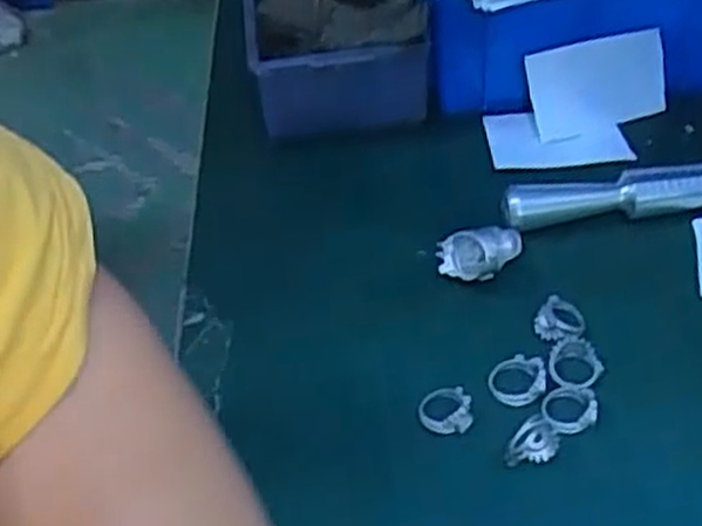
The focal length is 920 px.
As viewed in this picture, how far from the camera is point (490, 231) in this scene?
41.9 centimetres

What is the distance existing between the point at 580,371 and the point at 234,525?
19.0cm

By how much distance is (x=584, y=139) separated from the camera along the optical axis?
1.605ft

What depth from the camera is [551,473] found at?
0.35 metres

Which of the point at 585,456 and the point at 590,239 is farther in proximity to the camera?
the point at 590,239

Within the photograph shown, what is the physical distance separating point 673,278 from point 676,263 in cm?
1.0

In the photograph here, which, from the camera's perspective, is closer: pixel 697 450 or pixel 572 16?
pixel 697 450

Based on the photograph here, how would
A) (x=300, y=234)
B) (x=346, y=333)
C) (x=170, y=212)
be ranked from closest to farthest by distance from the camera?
1. (x=346, y=333)
2. (x=300, y=234)
3. (x=170, y=212)

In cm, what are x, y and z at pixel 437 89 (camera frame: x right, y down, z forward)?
(4.7, -9.5, 50.3)

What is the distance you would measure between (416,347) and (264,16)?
8.58 inches

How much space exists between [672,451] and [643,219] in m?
0.13

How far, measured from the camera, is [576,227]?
44.0 centimetres

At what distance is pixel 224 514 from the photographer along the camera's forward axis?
24.5 centimetres

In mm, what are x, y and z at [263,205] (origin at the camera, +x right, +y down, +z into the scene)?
(-45, -30, 481)

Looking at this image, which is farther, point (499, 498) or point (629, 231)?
point (629, 231)

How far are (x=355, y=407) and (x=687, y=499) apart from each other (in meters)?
0.14

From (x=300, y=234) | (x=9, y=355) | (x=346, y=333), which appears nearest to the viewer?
(x=9, y=355)

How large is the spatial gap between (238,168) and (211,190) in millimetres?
23

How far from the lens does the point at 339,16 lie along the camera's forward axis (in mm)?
510

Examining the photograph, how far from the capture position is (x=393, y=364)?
394mm

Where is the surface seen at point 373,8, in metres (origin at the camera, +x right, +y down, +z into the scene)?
(0.012, -0.136, 0.498)

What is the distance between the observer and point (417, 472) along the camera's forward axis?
360mm

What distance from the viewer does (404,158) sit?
48.6cm
